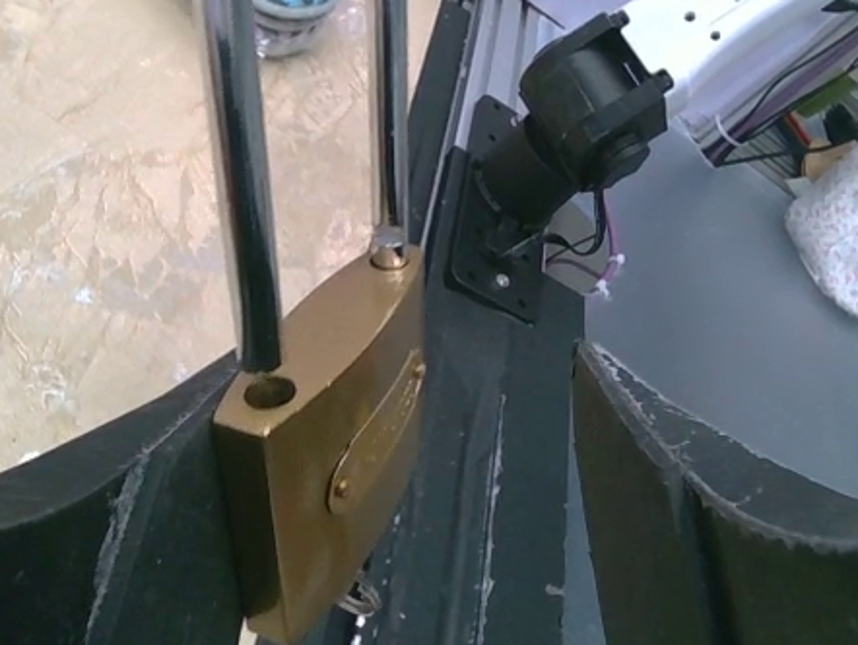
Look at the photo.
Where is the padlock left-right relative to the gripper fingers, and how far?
left 0.6 inches
